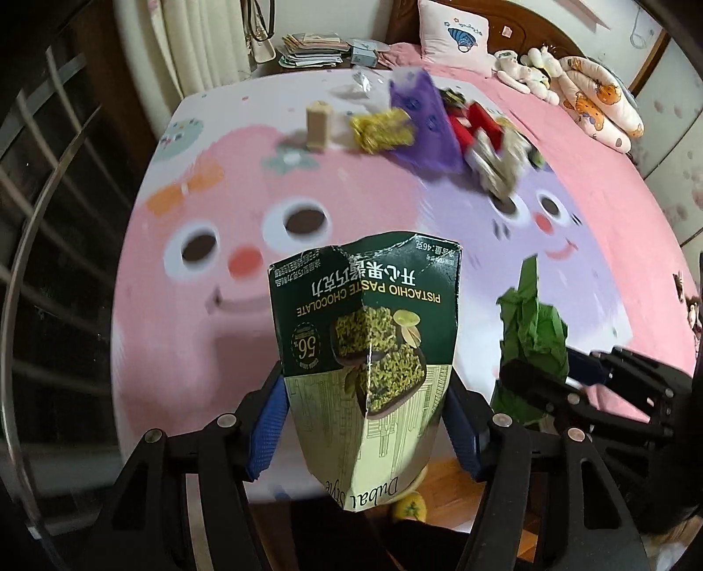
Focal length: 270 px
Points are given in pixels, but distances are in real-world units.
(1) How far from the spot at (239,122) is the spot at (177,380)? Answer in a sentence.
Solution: The spot at (177,380) and the spot at (239,122) sit about 13.8in from each other.
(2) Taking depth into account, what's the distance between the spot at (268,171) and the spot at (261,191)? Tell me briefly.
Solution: Straight-line distance, the spot at (268,171) to the spot at (261,191): 1.3in.
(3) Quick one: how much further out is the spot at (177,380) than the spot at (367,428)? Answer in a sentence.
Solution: The depth offset of the spot at (177,380) relative to the spot at (367,428) is 3.7in.
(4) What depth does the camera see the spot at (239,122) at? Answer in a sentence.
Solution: The distance between the lens and the spot at (239,122) is 11.9in.
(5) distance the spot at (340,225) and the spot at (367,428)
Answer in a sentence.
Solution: The spot at (340,225) and the spot at (367,428) sit about 7.7in from each other.
